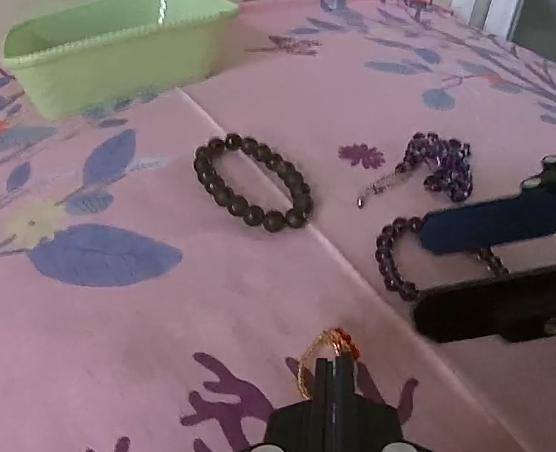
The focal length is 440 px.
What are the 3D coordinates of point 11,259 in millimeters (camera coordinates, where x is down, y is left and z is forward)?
(13, 123, 172)

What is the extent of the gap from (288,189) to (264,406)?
11.3 cm

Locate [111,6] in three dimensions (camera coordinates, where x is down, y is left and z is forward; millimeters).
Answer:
(-217, 169, 367)

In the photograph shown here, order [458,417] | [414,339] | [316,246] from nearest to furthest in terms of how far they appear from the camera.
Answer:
[458,417] < [414,339] < [316,246]

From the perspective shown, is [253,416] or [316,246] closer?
[253,416]

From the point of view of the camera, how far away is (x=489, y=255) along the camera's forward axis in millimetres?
183

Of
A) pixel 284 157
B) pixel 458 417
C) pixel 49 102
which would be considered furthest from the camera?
pixel 49 102

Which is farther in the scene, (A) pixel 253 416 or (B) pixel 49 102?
(B) pixel 49 102

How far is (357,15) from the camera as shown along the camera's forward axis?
0.503 meters

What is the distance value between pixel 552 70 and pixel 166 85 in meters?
0.447

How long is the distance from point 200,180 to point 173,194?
0.015 meters

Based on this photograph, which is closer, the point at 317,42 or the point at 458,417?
the point at 458,417

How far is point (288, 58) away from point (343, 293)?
0.847 ft

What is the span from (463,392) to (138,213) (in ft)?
0.520

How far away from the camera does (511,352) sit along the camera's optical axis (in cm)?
14.7

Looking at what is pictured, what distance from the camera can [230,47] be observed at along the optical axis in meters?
0.379

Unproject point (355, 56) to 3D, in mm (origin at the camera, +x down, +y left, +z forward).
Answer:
(-156, -67, 373)

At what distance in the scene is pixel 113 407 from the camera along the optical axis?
0.127 m

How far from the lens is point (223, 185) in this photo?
0.206 m

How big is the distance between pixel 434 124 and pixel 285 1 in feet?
1.005

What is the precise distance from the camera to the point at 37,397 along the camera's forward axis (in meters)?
0.127

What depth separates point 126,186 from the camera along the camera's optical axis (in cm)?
21.2

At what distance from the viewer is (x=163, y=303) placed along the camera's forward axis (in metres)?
0.160
